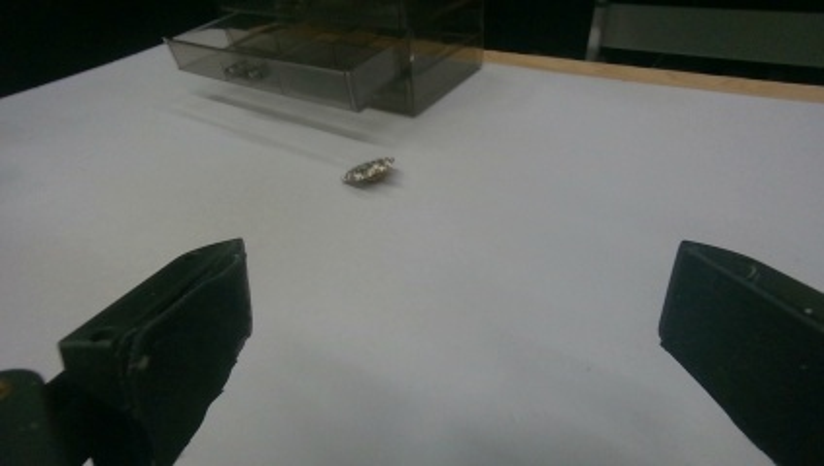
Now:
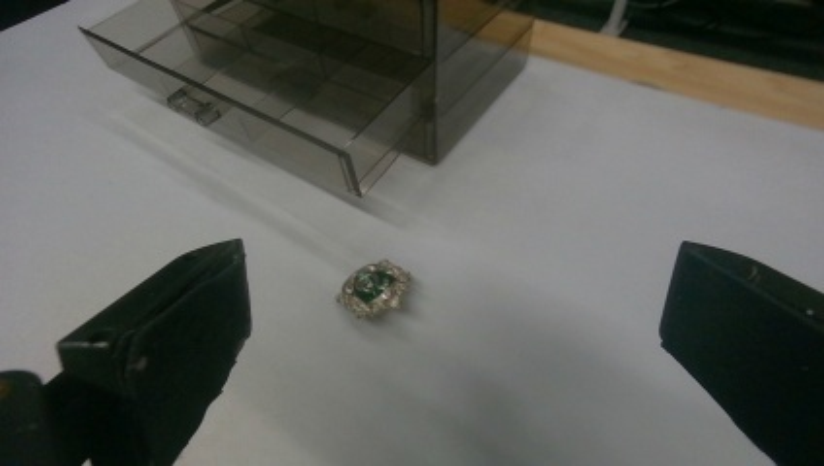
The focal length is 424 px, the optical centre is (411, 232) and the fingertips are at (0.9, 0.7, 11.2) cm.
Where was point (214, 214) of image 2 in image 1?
[251, 150]
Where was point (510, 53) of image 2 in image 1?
[467, 50]
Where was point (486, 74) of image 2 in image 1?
[451, 56]
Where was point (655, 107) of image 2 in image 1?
[577, 83]
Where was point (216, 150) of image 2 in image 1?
[254, 119]
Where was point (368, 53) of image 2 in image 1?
[363, 37]
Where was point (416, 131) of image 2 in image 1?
[399, 88]
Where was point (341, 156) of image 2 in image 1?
[345, 73]
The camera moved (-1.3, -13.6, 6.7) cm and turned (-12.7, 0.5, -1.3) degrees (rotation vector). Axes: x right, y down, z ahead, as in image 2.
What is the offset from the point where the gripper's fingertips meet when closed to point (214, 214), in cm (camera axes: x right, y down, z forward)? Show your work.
In image 1: (251, 150)
Lens distortion: small
Corrected for the turn = (251, 150) rotated by (12.7, -0.5, 1.3) degrees = (238, 42)
Disparity in y = 42 - 214 = -172 px
Pixels from centre = 42 - 232 = -190 px
Depth = (focal length * move down - pixels from centre * move ahead) / disparity = (424 * (-13.6) - (-190) * 6.7) / (-172) = (-5766.4 - (-1273)) / (-172) = -4493.4 / (-172) = 26.1 cm
Right of the camera = (x - centre x) * depth / focal length = (214 - 411) * 26.1 / 424 = -12.1 cm
Down from the camera = (y - centre y) * depth / focal length = (214 - 232) * 26.1 / 424 = -1.1 cm
Offset = (right, down, depth) - fingertips = (-12.1, -1.1, 26.1) - (0.9, 0.7, 11.2) = (-13.0, -1.8, 14.9) cm
Is that point where the fingertips would close? no
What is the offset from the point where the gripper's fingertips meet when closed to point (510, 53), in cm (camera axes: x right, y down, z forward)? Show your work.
In image 1: (467, 50)
Lens distortion: small
Corrected for the turn = (467, 50) rotated by (12.7, -0.5, 1.3) degrees = (476, -73)
Disparity in y = -73 - 53 = -126 px
Pixels from centre = -73 - 232 = -305 px
Depth = (focal length * move down - pixels from centre * move ahead) / disparity = (424 * (-13.6) - (-305) * 6.7) / (-126) = (-5766.4 - (-2043.5)) / (-126) = -3722.9 / (-126) = 29.5 cm
Right of the camera = (x - centre x) * depth / focal length = (510 - 411) * 29.5 / 424 = 6.9 cm
Down from the camera = (y - centre y) * depth / focal length = (53 - 232) * 29.5 / 424 = -12.5 cm
Offset = (right, down, depth) - fingertips = (6.9, -12.5, 29.5) - (0.9, 0.7, 11.2) = (6.0, -13.2, 18.3) cm
Is that point where the fingertips would close? no
